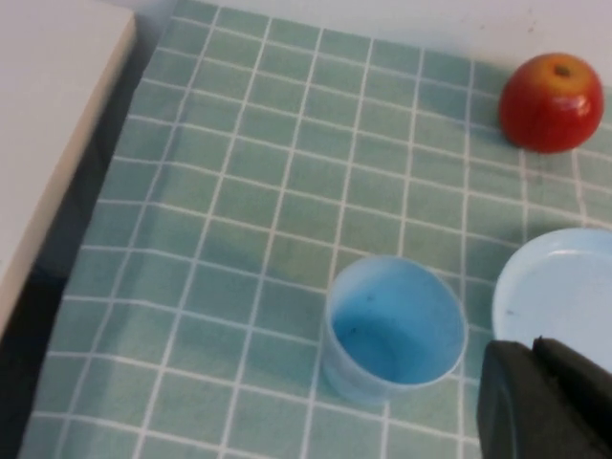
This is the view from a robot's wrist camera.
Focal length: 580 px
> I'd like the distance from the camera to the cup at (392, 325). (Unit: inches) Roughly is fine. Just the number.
15
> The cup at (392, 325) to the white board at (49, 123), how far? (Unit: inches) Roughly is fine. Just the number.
12
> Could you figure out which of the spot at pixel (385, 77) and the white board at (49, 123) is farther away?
spot at pixel (385, 77)
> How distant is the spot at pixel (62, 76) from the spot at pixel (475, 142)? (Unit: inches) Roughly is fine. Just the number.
14
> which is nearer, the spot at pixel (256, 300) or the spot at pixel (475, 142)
spot at pixel (256, 300)
